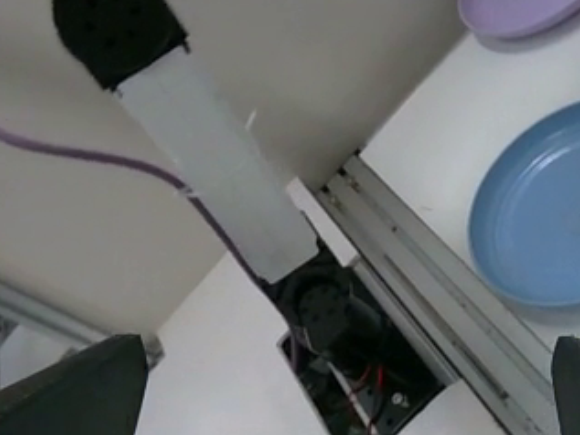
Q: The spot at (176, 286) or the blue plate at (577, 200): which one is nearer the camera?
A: Depth-wise, of the spot at (176, 286) and the blue plate at (577, 200), the nearer is the blue plate at (577, 200).
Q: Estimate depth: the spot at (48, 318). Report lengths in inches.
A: Relative to the camera, the spot at (48, 318) sits at a depth of 32.7 in.
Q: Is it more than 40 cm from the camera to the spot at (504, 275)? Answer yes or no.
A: yes
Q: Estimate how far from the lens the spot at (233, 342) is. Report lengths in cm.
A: The spot at (233, 342) is at a depth of 81.9 cm.
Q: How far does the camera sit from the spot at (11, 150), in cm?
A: The estimated depth of the spot at (11, 150) from the camera is 75.2 cm.
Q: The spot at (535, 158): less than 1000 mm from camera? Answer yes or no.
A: yes
